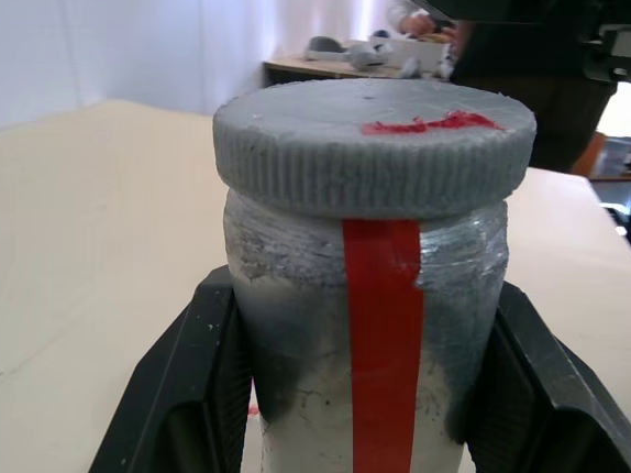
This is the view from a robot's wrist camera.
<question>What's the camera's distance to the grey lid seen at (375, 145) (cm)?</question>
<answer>5.3 cm.</answer>
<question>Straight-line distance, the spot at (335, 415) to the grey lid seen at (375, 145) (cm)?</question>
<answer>4.1 cm.</answer>
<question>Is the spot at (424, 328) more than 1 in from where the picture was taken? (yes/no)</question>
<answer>Yes.</answer>
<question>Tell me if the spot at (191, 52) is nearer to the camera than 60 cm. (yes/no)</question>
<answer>No.</answer>
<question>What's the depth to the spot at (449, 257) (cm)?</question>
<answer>5.9 cm.</answer>
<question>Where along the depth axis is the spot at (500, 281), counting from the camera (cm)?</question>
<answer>6.5 cm.</answer>
